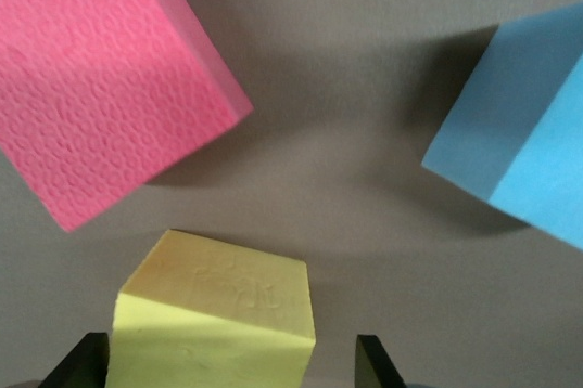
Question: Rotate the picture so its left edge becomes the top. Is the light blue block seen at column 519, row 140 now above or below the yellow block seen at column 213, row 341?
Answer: below

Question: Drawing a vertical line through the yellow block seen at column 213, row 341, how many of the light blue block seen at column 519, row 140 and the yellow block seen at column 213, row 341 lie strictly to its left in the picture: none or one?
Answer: none

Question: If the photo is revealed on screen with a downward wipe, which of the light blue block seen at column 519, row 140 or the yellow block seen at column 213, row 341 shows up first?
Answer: the light blue block

